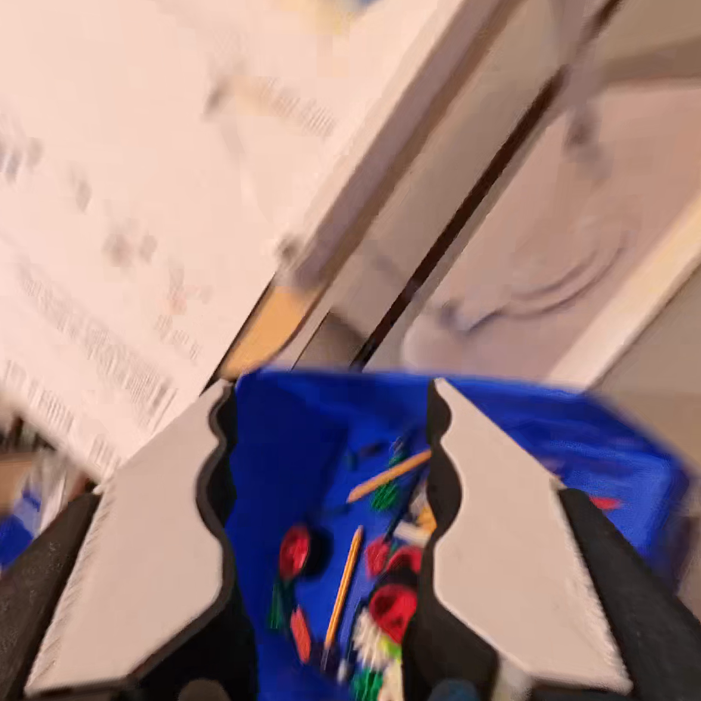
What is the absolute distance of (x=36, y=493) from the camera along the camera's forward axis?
1855mm

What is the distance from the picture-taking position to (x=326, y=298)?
55.5cm

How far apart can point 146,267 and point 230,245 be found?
0.047 metres

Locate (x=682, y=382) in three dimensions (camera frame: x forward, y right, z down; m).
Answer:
(0.242, 0.163, 0.019)

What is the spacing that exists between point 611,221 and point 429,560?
296 millimetres

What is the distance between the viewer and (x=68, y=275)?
0.258m

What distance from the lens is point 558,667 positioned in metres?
0.057

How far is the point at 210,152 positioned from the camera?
0.240 m

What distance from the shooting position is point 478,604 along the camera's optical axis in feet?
0.213

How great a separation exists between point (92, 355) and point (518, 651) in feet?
0.841

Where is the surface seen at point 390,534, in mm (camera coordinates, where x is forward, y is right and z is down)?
(320, 27, 130)

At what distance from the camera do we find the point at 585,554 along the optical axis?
0.244 ft

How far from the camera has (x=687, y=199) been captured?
28.6cm

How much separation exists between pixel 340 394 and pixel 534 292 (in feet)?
0.463

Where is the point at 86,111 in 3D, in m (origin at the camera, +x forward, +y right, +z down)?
(0.255, -0.130, -0.112)

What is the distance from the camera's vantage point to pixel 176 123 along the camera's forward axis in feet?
0.801
